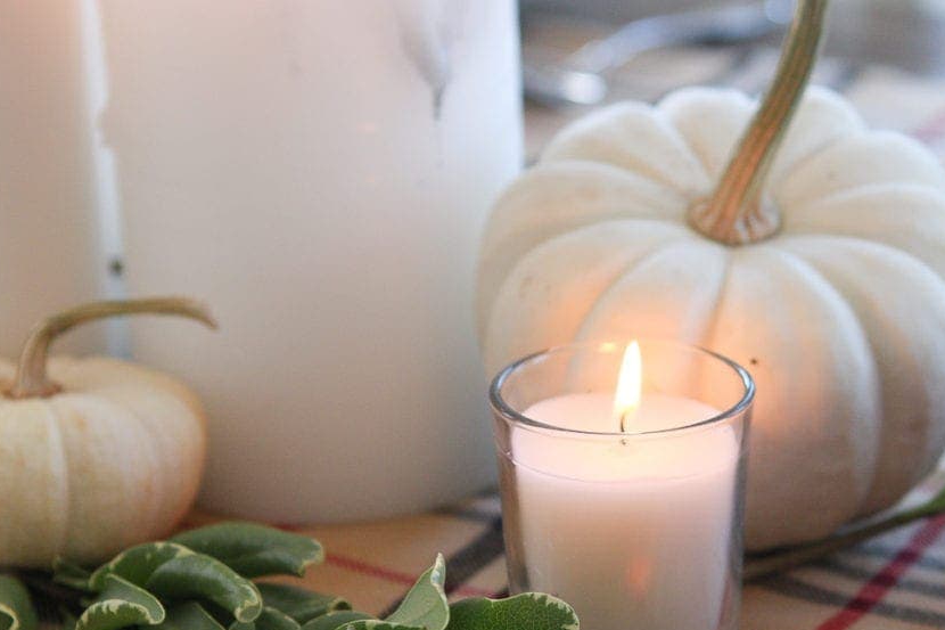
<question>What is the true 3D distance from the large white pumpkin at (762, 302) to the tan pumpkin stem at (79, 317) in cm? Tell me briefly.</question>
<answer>Roughly 16.0cm in a straight line.</answer>
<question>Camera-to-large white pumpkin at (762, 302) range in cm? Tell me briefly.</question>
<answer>Roughly 50.3cm from the viewpoint.</answer>
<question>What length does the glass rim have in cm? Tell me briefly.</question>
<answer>Roughly 5.7cm.</answer>
